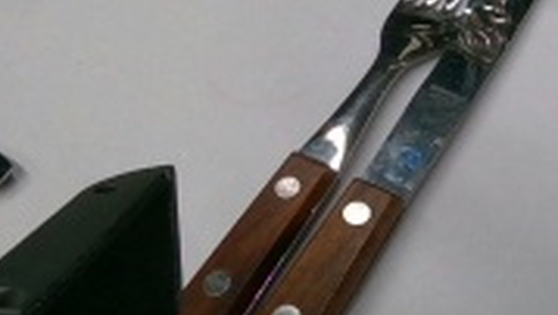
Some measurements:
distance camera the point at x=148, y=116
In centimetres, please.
19.1
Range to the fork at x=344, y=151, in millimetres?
163
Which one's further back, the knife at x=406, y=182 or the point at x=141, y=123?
point at x=141, y=123
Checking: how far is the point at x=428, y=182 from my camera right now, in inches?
6.2
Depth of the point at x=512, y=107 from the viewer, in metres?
0.165
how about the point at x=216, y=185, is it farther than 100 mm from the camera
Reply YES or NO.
YES.
